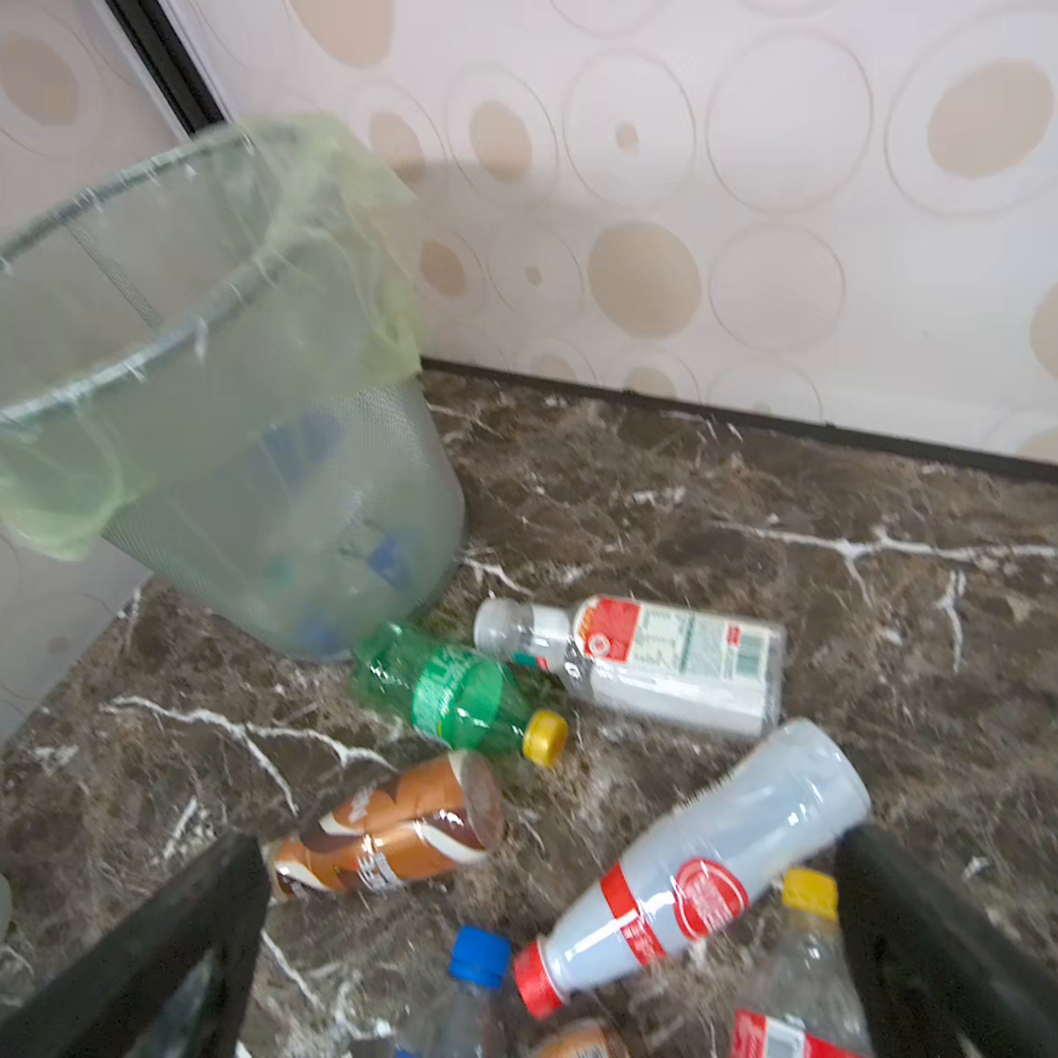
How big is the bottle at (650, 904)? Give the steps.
Physical size ≈ 20.3 cm
Edges: (524, 1002), (844, 756)
Apparent size = √((844 - 524)² + (1002 - 756)²) = 404 px
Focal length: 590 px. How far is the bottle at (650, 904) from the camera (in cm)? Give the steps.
Distance from the camera = focal length · physical size / apparent size = 590 · 20.3 / 404 = 29.6 cm
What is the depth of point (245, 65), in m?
0.542
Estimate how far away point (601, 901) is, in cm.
31.0
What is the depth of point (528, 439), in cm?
58.0
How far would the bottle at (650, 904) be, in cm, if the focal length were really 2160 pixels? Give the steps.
Distance from the camera = focal length · physical size / apparent size = 2160 · 20.3 / 404 = 108.5 cm
